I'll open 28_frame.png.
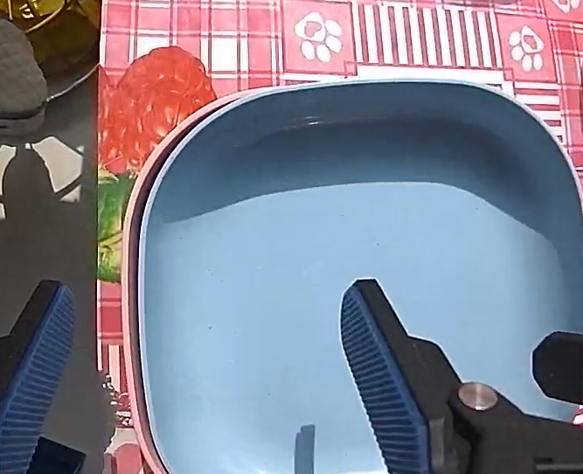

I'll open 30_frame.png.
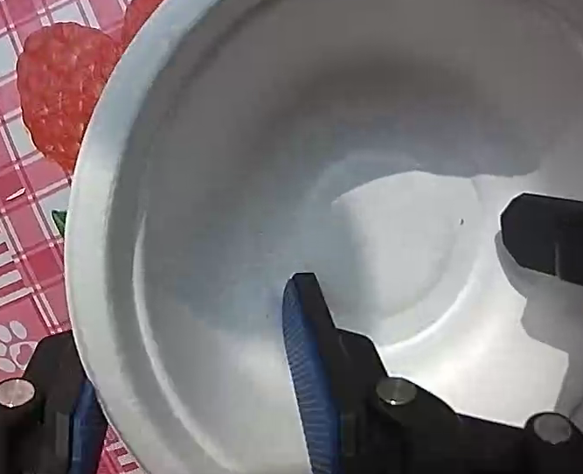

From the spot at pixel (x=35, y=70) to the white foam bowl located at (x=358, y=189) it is 12.7 centimeters.
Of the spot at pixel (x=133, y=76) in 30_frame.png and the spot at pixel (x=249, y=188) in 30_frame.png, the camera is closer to the spot at pixel (x=133, y=76) in 30_frame.png.
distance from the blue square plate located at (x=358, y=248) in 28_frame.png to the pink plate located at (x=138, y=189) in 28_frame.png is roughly 7.8 centimeters
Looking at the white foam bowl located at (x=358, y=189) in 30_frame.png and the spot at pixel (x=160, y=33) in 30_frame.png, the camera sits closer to the spot at pixel (x=160, y=33) in 30_frame.png.
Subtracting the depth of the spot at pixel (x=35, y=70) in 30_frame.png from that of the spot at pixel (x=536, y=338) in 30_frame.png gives -3.8 centimeters.
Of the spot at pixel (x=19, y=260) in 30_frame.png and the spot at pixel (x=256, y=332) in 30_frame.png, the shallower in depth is the spot at pixel (x=256, y=332) in 30_frame.png.
